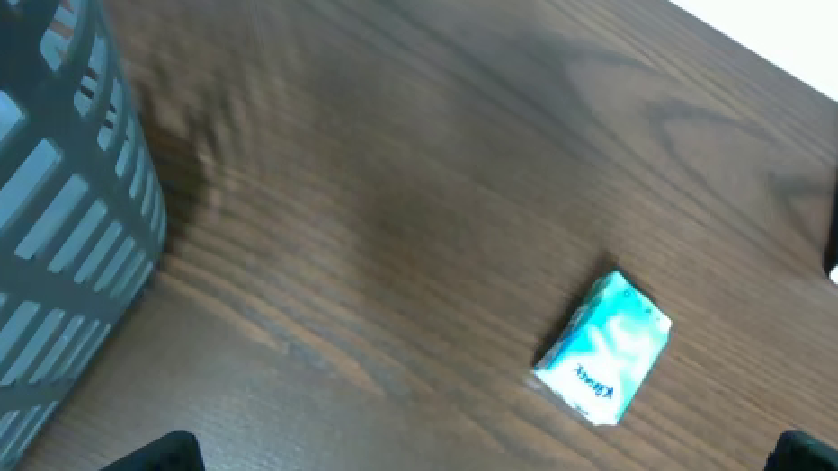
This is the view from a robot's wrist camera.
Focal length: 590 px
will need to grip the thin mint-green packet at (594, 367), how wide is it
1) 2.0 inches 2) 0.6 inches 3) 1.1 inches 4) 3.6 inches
1) 2.0 inches
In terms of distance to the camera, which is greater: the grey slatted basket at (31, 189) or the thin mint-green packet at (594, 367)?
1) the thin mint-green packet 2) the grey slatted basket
1) the thin mint-green packet
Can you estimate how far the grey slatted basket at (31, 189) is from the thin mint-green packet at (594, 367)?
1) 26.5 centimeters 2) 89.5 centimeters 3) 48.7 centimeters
1) 26.5 centimeters
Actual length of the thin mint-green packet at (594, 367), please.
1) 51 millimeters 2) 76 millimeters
2) 76 millimeters
